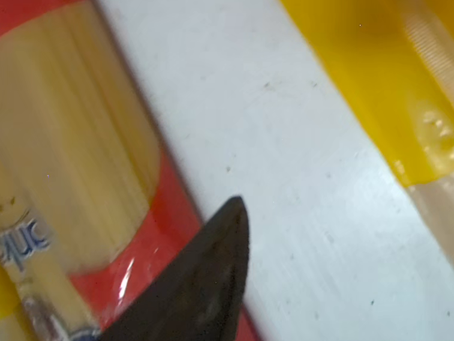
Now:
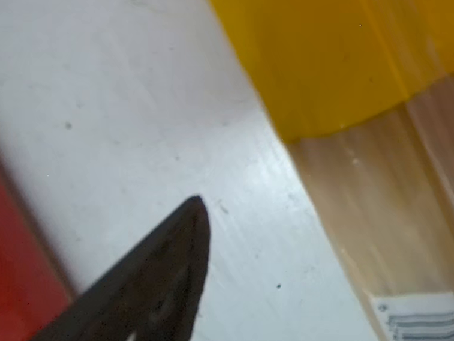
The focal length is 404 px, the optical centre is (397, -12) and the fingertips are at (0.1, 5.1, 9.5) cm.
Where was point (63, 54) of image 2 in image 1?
[224, 120]
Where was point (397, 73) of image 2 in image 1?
out of view
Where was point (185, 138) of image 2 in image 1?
[303, 183]
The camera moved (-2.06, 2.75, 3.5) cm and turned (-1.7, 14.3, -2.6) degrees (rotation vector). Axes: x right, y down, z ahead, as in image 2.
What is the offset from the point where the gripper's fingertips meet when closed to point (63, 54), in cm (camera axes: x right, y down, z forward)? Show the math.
Same point in image 1: (224, 120)
Lens distortion: small, but non-square pixels can throw off triangulation
Depth: about 12.7 cm
Right of the camera: about -10.5 cm
Down from the camera: about 1.9 cm
From the fingertips = (right, down, depth) - fingertips = (-10.5, 1.9, 12.7) - (0.1, 5.1, 9.5) = (-10.6, -3.2, 3.2) cm
If I closed now, would that point be between the fingertips? no
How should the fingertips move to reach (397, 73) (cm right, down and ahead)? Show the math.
Same point in image 1: out of view, so can't triangulate
Depth: about 11.2 cm
Right of the camera: about 0.0 cm
Down from the camera: about 2.2 cm
From the fingertips = (right, down, depth) - fingertips = (0.0, 2.2, 11.2) - (0.1, 5.1, 9.5) = (-0.1, -2.9, 1.7) cm
If I closed now, would that point be between the fingertips? no
